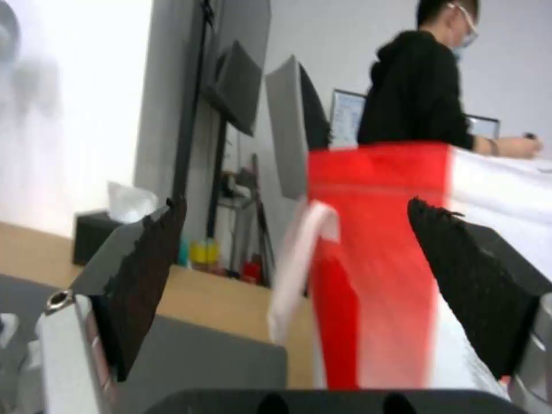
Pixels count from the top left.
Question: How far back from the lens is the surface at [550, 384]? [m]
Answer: About 0.068 meters.

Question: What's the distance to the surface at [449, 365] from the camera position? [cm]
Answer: About 15.1 centimeters from the camera.

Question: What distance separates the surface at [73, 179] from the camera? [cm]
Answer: It's about 81.6 centimeters away.

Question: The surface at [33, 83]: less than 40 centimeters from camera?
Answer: no

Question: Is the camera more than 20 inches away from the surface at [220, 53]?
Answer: yes

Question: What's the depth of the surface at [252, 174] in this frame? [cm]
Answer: It's 270.6 centimeters away.

